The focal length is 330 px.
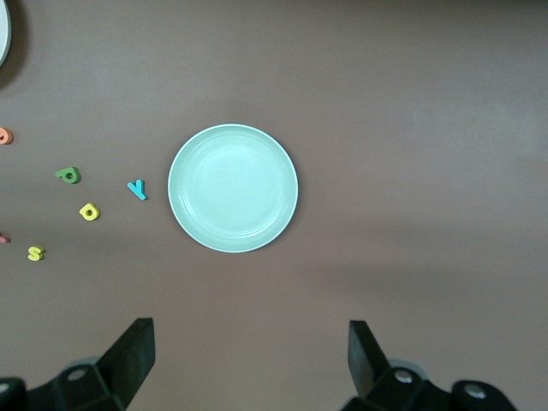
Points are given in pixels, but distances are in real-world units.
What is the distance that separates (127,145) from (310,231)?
1.061ft

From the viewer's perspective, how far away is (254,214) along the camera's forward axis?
1.749ft

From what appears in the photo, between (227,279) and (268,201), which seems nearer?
(268,201)

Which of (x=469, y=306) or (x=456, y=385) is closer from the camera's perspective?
(x=456, y=385)

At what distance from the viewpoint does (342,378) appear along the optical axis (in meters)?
0.595

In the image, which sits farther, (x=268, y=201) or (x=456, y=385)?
(x=268, y=201)

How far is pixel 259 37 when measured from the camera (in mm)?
490

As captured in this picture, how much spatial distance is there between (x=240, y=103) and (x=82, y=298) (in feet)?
1.416

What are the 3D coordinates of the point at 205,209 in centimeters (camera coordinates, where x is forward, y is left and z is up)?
(53.3, 11.4, -0.4)

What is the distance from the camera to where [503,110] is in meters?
0.505

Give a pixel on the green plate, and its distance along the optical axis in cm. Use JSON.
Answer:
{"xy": [233, 188], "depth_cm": 52.6}

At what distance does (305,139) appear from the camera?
517mm

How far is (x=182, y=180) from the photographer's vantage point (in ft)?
1.701

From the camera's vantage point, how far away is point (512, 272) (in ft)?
1.814

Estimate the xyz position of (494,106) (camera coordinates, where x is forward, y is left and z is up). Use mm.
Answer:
(504, -335, 154)

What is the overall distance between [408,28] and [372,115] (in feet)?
0.437

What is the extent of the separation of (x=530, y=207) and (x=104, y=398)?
639 mm

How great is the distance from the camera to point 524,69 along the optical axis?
49.3cm
